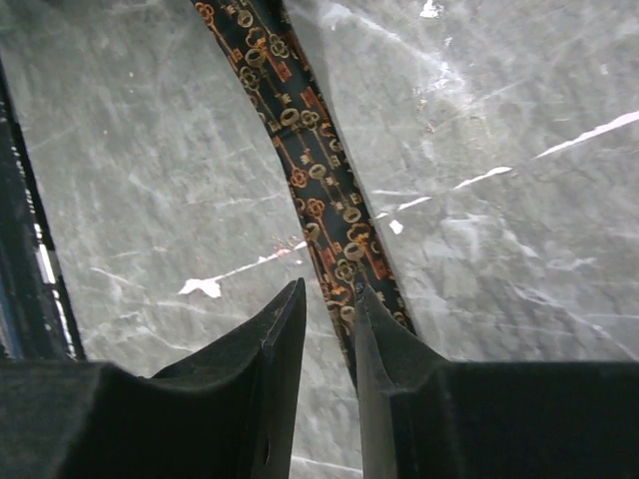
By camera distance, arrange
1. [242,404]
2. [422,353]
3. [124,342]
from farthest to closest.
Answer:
1. [124,342]
2. [422,353]
3. [242,404]

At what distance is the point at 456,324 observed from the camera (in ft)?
0.71

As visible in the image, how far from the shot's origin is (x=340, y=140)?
23.8 cm

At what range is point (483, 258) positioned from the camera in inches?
8.28

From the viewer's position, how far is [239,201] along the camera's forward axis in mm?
268

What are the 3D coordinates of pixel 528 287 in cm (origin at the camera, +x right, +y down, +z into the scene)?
(10.1, 2.3, 20.3)

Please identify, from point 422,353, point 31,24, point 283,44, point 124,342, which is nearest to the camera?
point 422,353

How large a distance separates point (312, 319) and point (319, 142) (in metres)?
0.10

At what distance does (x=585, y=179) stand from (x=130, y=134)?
277 mm

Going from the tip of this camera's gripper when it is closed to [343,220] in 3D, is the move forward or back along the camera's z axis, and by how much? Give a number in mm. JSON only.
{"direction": "forward", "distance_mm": 81}

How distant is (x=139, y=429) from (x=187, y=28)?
0.29 m

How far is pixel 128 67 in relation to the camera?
0.30 m

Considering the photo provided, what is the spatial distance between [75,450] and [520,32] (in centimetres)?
23.0

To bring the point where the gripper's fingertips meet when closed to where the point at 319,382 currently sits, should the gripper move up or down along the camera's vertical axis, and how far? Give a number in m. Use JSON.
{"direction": "down", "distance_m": 0.065}

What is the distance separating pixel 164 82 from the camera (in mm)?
287

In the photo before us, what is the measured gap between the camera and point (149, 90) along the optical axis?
29.2cm

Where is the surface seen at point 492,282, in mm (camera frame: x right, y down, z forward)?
(86, 21, 209)

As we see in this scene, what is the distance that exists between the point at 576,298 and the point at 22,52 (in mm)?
415

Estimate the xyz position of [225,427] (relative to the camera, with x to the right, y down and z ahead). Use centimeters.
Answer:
(-1.2, 2.4, 5.5)

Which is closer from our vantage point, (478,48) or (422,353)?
(422,353)

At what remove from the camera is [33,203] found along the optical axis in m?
0.35

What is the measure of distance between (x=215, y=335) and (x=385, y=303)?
120 mm

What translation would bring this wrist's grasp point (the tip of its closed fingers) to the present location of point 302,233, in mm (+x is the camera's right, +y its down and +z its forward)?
(-13, -22, 102)

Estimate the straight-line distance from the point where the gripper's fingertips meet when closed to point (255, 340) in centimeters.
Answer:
5.9

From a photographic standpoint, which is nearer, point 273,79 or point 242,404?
point 242,404

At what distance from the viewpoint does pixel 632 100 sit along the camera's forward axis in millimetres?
180
